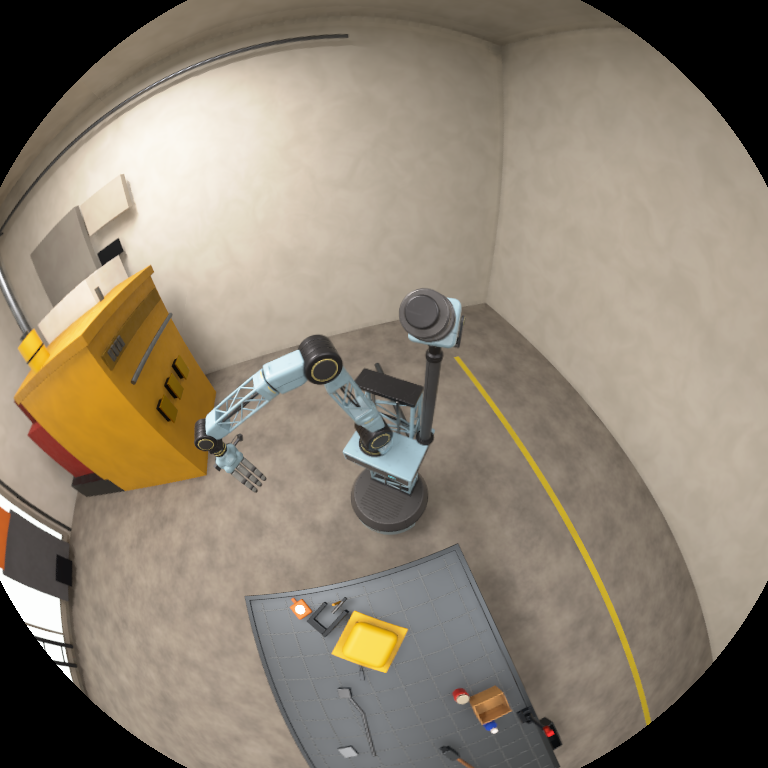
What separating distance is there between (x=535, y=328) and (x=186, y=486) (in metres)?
4.912

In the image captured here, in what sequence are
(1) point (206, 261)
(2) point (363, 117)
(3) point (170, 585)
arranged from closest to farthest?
(3) point (170, 585)
(2) point (363, 117)
(1) point (206, 261)

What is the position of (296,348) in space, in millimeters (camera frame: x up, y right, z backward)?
(517, -1275, -3622)

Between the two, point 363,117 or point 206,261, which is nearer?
point 363,117

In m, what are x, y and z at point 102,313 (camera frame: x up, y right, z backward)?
(0.524, -2.090, -1.054)

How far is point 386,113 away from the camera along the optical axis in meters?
1.769

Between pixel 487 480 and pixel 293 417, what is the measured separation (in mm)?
2120

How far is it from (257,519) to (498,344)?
3.636m

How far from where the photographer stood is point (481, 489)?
2.091 metres

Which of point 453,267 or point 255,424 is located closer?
point 255,424

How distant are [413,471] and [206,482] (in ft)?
7.928

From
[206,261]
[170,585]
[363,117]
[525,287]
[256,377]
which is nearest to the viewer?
[256,377]

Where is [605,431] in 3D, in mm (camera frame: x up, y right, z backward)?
(-572, 2667, -2297)

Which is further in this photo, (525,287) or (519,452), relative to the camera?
(525,287)

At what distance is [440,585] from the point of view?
0.996 meters

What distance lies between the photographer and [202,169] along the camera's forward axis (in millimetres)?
1597

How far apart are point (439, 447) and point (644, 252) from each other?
9.367 feet

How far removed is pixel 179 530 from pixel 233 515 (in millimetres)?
746

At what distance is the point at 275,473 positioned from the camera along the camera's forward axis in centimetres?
230.5

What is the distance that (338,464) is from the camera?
2.364 meters

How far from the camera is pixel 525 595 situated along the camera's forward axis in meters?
1.373

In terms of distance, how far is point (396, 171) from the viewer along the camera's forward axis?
7.713 ft

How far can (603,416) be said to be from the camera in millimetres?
2362
